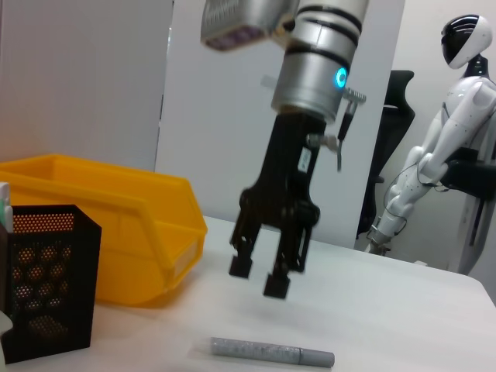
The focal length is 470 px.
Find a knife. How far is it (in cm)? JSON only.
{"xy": [272, 353], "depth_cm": 42.9}
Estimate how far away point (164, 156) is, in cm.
91.4
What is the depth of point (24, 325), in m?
0.374
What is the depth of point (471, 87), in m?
1.786
